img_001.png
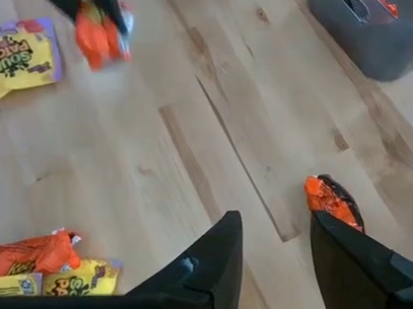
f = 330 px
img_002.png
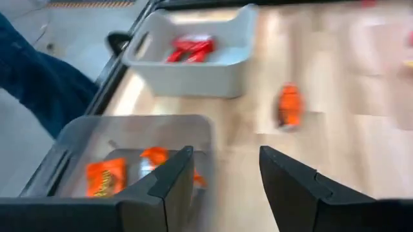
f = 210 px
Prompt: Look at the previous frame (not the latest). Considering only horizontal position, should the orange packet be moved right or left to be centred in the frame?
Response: Left

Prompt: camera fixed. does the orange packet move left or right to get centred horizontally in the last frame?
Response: Right

